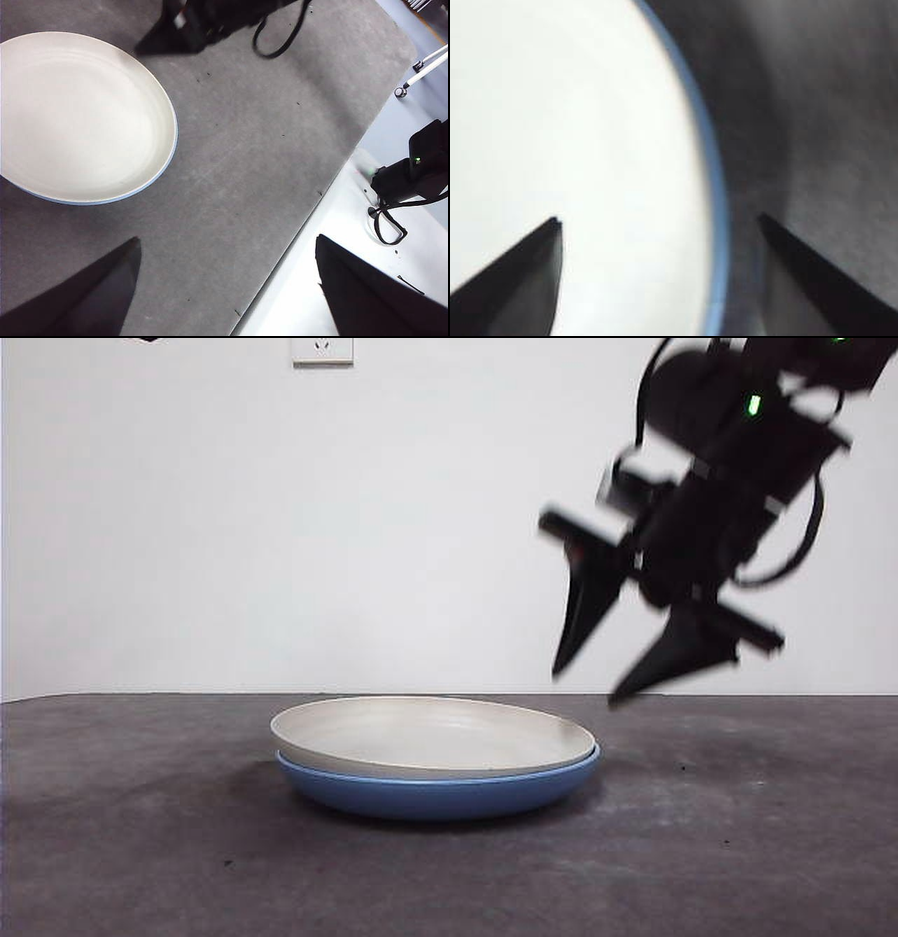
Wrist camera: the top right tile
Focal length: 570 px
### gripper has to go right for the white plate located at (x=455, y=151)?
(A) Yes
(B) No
B

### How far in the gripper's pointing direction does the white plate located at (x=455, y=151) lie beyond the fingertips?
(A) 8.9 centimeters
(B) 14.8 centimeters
A

